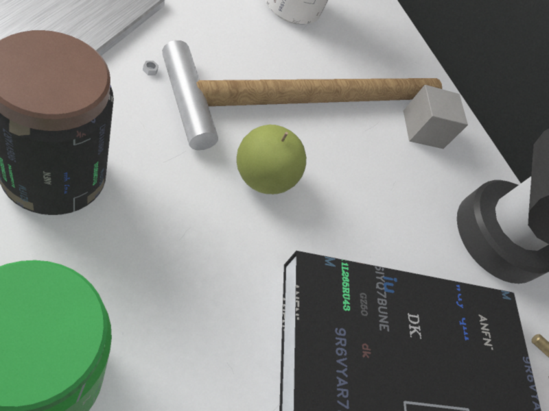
Looking through the camera, the block located at (434, 117) is about fifty-two centimetres away.
In this image, the depth of the hammer located at (266, 92) is roughly forty-nine centimetres.
The depth of the jar located at (53, 121) is twenty-nine centimetres.
Between the nut located at (152, 65) and point (469, 382), the one more in the foreground is point (469, 382).
Measured from the camera, the closer of point (27, 388) and point (294, 303) is point (27, 388).
Point (241, 155) has a depth from the camera of forty-two centimetres.
